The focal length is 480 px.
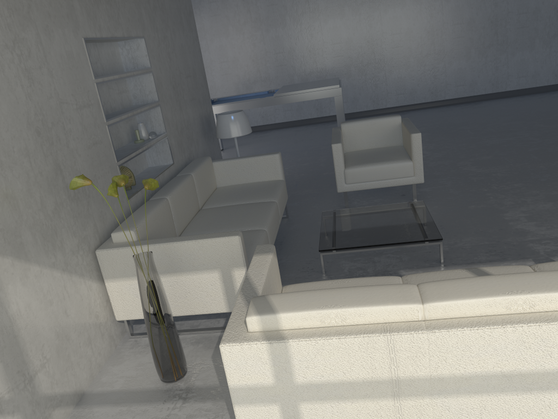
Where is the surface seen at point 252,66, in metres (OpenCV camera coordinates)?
(-0.47, -2.53, 8.55)

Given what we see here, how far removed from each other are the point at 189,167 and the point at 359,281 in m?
2.07

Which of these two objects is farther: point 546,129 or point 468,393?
point 546,129

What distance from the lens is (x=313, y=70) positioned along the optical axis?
846 centimetres

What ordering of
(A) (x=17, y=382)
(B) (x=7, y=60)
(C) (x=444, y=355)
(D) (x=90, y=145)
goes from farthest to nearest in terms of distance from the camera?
(D) (x=90, y=145), (B) (x=7, y=60), (A) (x=17, y=382), (C) (x=444, y=355)

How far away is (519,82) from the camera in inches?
321

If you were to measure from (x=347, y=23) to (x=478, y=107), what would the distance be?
2.58 meters

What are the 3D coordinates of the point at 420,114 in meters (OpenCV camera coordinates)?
(2.35, -1.57, 8.01)

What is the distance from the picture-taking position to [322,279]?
3.14 m

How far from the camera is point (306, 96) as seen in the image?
247 inches

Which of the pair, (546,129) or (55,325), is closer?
(55,325)

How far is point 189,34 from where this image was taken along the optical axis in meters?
4.73

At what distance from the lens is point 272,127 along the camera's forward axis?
8.87 metres

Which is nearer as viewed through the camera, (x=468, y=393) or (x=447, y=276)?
(x=468, y=393)

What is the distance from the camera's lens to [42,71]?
235 centimetres

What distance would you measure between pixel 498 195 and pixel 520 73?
5.09 meters

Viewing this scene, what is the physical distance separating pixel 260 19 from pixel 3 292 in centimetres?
732

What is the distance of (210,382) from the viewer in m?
2.32

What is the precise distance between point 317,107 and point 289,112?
517mm

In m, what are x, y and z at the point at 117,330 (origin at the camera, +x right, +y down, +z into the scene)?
(-0.93, 0.69, 2.78)

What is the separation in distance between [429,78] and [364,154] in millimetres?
4534

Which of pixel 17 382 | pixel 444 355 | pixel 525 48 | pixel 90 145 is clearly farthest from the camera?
pixel 525 48

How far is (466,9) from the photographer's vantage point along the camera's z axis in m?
7.86
